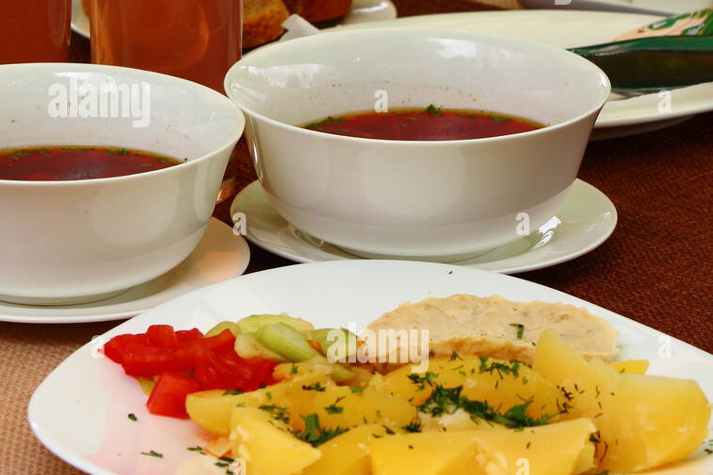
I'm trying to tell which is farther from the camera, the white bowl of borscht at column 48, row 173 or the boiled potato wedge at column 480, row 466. The white bowl of borscht.
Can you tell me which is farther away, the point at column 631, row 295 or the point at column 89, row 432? The point at column 631, row 295.
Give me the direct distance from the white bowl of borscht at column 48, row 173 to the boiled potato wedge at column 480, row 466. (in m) Roughly 0.24 meters.
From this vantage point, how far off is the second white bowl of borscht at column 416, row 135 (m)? Roughly 0.87 meters.
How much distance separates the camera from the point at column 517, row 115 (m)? Roughly 0.89 meters.
